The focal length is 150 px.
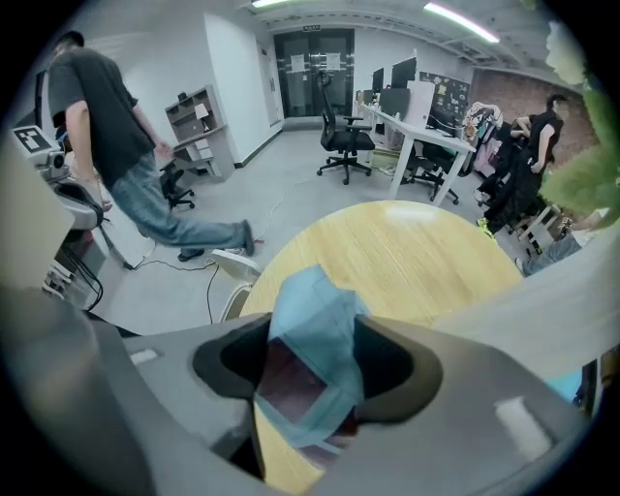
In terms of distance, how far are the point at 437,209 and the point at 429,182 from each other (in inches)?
78.20

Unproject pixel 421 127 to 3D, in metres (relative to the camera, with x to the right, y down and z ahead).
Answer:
(0.713, -0.778, 0.680)

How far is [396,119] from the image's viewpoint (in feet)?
2.728

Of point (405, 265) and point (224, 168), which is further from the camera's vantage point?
point (224, 168)

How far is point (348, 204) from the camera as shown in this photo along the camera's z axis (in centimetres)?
134.1

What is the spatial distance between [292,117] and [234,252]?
3.774 m

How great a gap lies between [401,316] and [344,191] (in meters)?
1.477

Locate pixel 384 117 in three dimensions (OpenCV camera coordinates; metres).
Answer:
(0.657, -1.198, 1.043)

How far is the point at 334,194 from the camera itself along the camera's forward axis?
4.744 feet

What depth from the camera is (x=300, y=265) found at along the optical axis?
0.220 metres

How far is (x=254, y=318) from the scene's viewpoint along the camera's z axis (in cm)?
8.0

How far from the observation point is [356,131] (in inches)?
44.12

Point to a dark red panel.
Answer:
(294,378)

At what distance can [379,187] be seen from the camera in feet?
4.955

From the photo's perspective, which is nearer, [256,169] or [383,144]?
[383,144]

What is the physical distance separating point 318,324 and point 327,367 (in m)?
0.029

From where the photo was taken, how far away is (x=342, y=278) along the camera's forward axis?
0.668 ft
